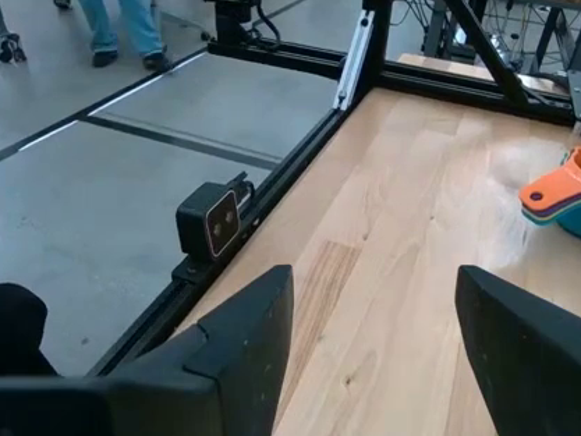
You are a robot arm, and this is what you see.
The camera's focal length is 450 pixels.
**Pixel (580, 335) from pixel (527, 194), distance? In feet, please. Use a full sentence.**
The 3D distance between pixel (580, 335) and pixel (527, 194) comes to 1.2 ft.

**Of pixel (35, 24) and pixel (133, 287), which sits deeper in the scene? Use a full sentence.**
Measured from the camera, the farther of pixel (35, 24) and pixel (133, 287) is pixel (35, 24).

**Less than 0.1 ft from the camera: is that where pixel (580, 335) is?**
No.

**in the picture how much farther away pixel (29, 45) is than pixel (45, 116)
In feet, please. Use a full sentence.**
The front-to-back separation from pixel (45, 116) back to pixel (29, 45) is 2.5 ft.

